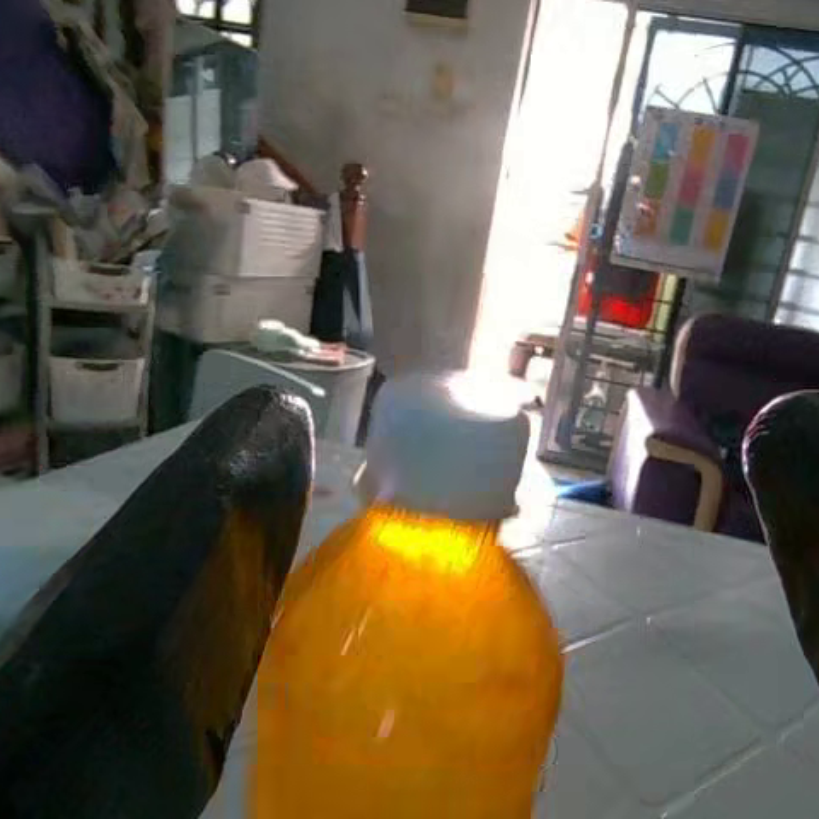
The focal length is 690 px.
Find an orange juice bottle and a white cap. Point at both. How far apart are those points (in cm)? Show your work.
Orange juice bottle: at (410, 681), depth ≈ 9.4 cm
White cap: at (447, 442), depth ≈ 9.6 cm
Gap across the image ≈ 3.3 cm
Depth gap = 9.6 - 9.4 = 0.2 cm
Total distance = √(gap across the image² + depth gap²) = √(3.3² + 0.2²) = 3.3 cm
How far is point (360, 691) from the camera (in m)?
0.094
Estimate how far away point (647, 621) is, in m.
0.449
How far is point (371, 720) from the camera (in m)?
0.094
